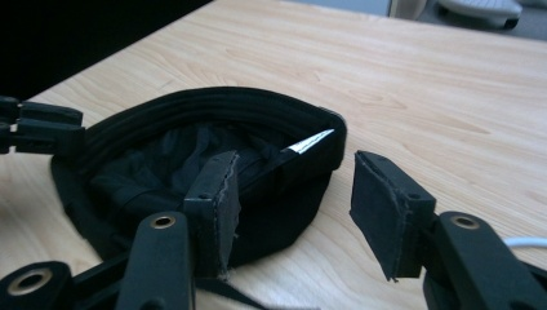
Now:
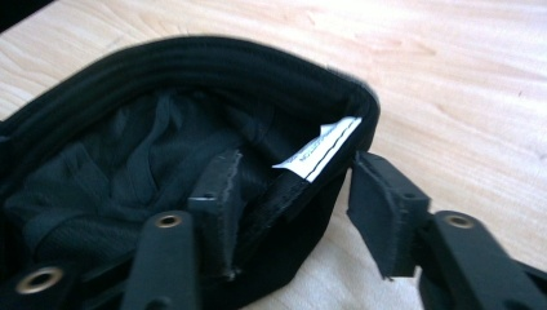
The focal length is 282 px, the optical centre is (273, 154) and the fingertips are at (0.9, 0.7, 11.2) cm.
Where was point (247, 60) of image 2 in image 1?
[269, 104]
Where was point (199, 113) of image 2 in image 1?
[231, 138]
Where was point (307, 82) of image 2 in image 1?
[306, 115]
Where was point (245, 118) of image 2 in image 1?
[263, 143]
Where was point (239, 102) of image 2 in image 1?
[259, 133]
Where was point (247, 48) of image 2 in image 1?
[269, 95]
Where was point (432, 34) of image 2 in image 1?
[406, 94]
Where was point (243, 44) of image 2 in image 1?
[267, 93]
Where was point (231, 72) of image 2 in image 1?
[257, 111]
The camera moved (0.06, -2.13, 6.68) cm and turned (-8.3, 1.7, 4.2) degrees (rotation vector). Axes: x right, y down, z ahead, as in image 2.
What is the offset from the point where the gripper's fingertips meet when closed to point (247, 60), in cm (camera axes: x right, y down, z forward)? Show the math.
Match in image 1: (269, 104)
Lens distortion: small
Corrected for the turn = (269, 104) rotated by (8.3, -1.7, -4.2) degrees = (255, 61)
Parallax in x = 255 - 247 = 8 px, too small to triangulate
Depth by eye: about 14.9 cm
Right of the camera = (x - centre x) * depth / focal length = (247 - 273) * 14.9 / 282 = -1.4 cm
Down from the camera = (y - centre y) * depth / focal length = (60 - 154) * 14.9 / 282 = -5.0 cm
From the fingertips = (right, down, depth) - fingertips = (-1.4, -5.0, 14.9) - (0.9, 0.7, 11.2) = (-2.3, -5.7, 3.7) cm
Between the fingers? no
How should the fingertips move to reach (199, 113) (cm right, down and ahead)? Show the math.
Match in image 1: (231, 138)
Lens distortion: small
Corrected for the turn = (231, 138) rotated by (8.3, -1.7, -4.2) degrees = (219, 100)
Parallax in x = 219 - 199 = 20 px
Pixels from centre = 219 - 273 = -54 px
Depth = (focal length * move right - pixels from centre * move ahead) / parallax = (282 * 0.06 - (-54) * 6.68) / 20 = (16.92 - (-360.72)) / 20 = 377.64 / 20 = 18.9 cm
Right of the camera = (x - centre x) * depth / focal length = (199 - 273) * 18.9 / 282 = -5.0 cm
Down from the camera = (y - centre y) * depth / focal length = (113 - 154) * 18.9 / 282 = -2.7 cm
From the fingertips = (right, down, depth) - fingertips = (-5.0, -2.7, 18.9) - (0.9, 0.7, 11.2) = (-5.9, -3.4, 7.7) cm
Between the fingers? no
